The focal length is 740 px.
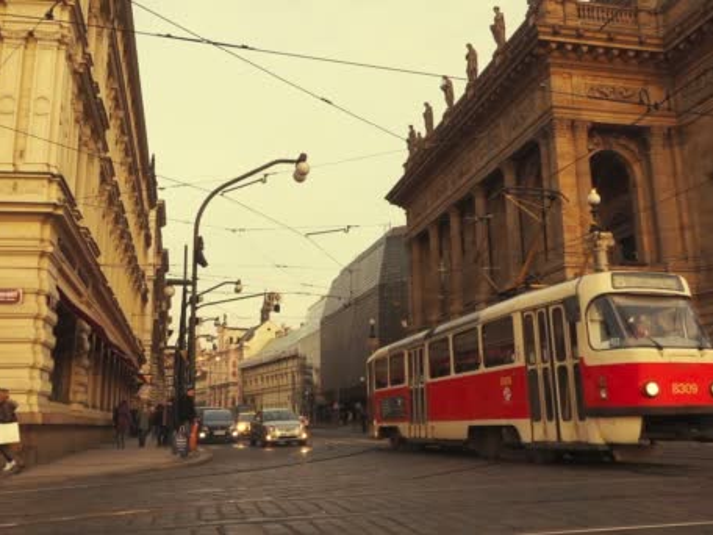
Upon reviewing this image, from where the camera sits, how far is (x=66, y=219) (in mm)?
16153

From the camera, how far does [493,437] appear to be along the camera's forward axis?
15265mm

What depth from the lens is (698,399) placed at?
11538mm

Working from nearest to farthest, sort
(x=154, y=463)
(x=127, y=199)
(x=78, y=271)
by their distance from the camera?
(x=154, y=463), (x=78, y=271), (x=127, y=199)

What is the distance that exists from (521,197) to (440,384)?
20.8m

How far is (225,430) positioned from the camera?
3333 centimetres

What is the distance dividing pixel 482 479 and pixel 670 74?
94.5ft

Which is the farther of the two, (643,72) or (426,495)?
(643,72)

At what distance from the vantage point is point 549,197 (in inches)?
1155

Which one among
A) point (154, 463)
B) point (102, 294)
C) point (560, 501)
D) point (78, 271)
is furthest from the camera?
point (102, 294)

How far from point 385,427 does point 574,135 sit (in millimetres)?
17362

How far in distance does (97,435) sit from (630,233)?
2648cm

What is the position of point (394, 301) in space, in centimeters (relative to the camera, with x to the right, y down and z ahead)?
(351, 309, 6761)

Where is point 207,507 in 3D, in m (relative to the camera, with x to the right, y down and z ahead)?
(-1.67, 2.68, 8.17)

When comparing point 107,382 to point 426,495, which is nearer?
point 426,495

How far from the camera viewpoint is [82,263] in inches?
790

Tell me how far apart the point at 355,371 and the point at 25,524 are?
65.4m

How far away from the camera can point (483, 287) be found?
41.0m

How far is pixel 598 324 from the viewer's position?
12050mm

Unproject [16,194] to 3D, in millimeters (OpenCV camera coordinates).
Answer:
(-7257, -1551, 15507)

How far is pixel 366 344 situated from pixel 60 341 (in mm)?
49530

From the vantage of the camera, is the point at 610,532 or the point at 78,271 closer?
the point at 610,532

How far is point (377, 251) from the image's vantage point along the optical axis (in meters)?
71.8
